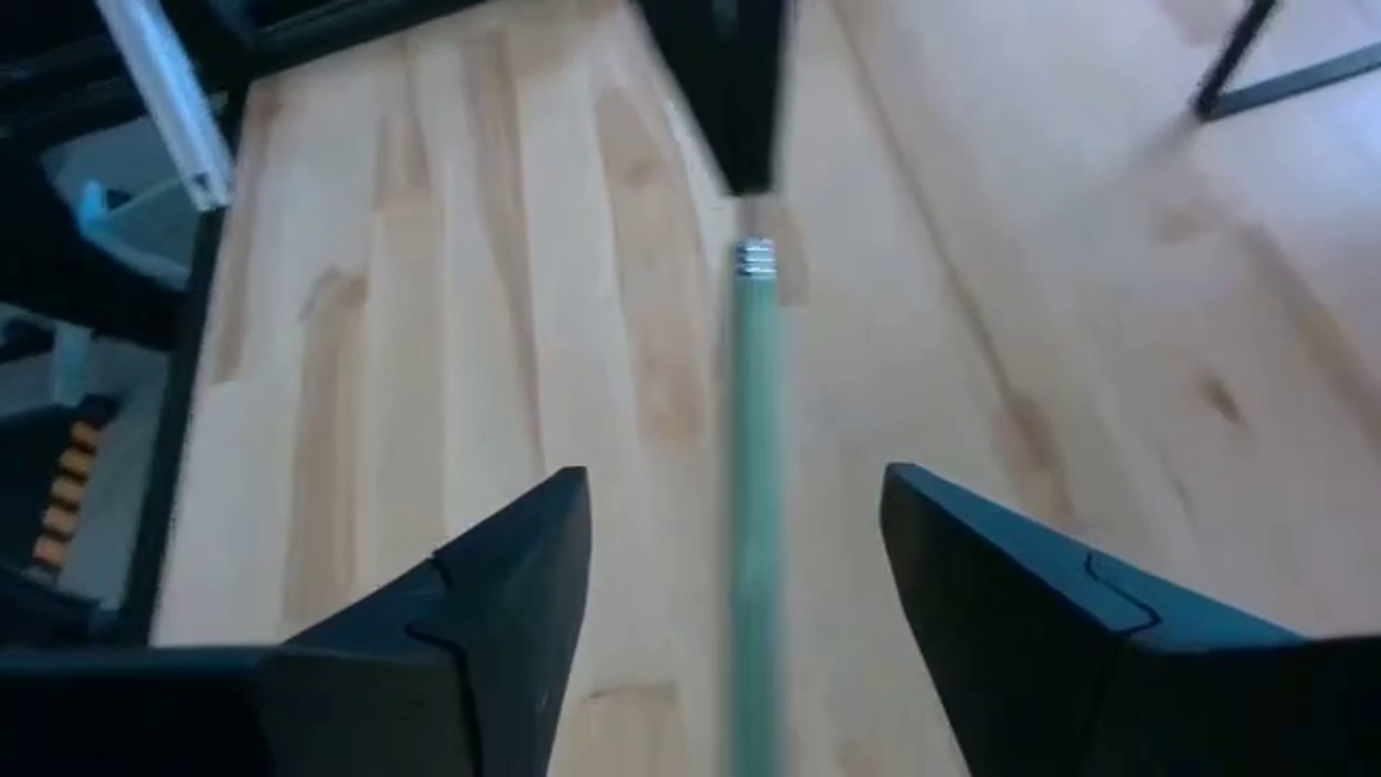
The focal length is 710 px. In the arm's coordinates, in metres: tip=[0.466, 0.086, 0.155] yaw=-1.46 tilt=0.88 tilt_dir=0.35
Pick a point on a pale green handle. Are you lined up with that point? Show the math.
Pale green handle: pixel (749, 713)
Where the gripper would land if it went straight down: (839, 644)
Gap right in the image ≈ -0.033 m
Gap up in the image ≈ -0.022 m
Image right, in the arm's axes = (cos(yaw), sin(yaw)) = (cos(-1.46), sin(-1.46)) = (0.111, -0.994)
Image up, in the arm's axes = (-sin(yaw), cos(yaw)) = (0.994, 0.111)
Move = gap right × image right + gap up × image up = -0.033 × (0.111, -0.994) + (-0.022) × (0.994, 0.111) = (-0.026, 0.030) m
Goal = tip + move = (0.466, 0.086) + (-0.026, 0.030) = (0.440, 0.116) m
Length of the move = √((-0.026)² + 0.030²) = 0.040 m
Lined up (within 0.02 m)? 0.040 ≥ 0.02, so no
